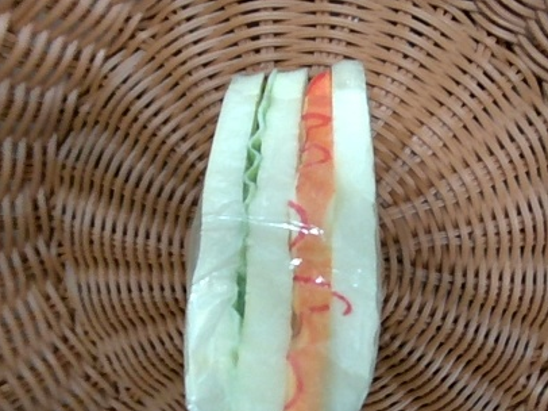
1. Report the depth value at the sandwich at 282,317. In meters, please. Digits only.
0.127
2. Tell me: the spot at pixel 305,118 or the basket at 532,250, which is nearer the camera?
spot at pixel 305,118
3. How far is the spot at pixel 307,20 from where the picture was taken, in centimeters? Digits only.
20.0
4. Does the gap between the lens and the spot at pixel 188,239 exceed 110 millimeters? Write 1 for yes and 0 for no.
1
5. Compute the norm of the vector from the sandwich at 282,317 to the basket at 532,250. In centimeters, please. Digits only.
12.2
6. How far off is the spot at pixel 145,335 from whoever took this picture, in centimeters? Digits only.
23.0
